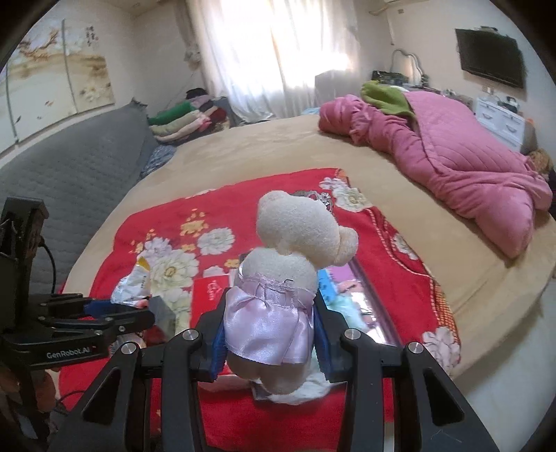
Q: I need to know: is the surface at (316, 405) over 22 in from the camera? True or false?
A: false
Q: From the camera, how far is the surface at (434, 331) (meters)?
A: Somewhere near 0.262 m.
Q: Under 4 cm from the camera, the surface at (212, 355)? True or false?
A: false
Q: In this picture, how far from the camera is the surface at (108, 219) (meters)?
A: Around 0.862 m.
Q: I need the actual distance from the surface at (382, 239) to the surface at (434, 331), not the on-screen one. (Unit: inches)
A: That's roughly 9.3 in.
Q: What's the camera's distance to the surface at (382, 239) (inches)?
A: 17.2 in or so.
